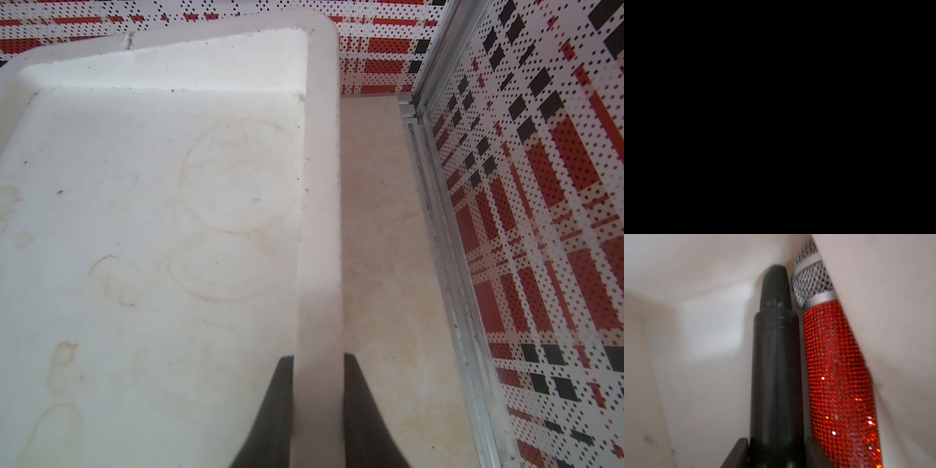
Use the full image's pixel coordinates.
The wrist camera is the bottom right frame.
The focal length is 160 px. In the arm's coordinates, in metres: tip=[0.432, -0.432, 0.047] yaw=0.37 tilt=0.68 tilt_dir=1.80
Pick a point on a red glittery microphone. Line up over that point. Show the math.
Red glittery microphone: pixel (838, 375)
Where the gripper would land: (775, 446)
Error right in the image ≈ 0.033 m
Error up in the image ≈ 0.038 m
Image right, in the arm's axes = (cos(yaw), sin(yaw)) = (cos(0.37), sin(0.37)) = (0.932, 0.362)
Image up, in the arm's axes = (-sin(yaw), cos(yaw)) = (-0.362, 0.932)
Move = error right × image right + error up × image up = 0.033 × (0.932, 0.362) + 0.038 × (-0.362, 0.932) = (0.017, 0.047) m
New position = tip + move = (0.432, -0.432) + (0.017, 0.047) = (0.449, -0.385) m
Length of the move = √(0.017² + 0.047²) = 0.050 m
Lined up to begin with (within 0.02 m)? 0.050 ≥ 0.02, so no
